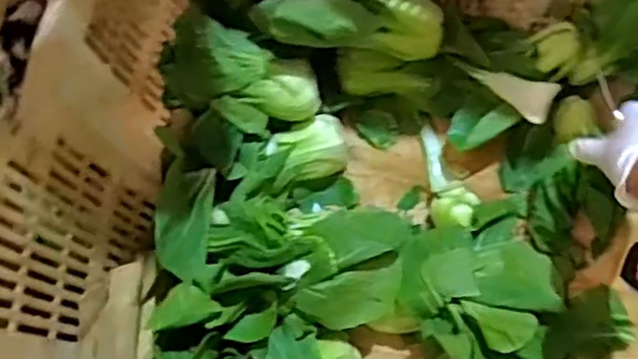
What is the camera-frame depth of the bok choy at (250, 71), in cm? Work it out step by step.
Edge pixels: (166, 46), (314, 116)
True size across the line of sight ≈ 15.3 cm
Size in the image = √((314 − 166)² + (116 − 46)²) = 164 px
Focal length ≈ 700 px
Distance from the camera = focal length × true size / size in the image = 700 × 15.3 / 164 = 65.3 cm
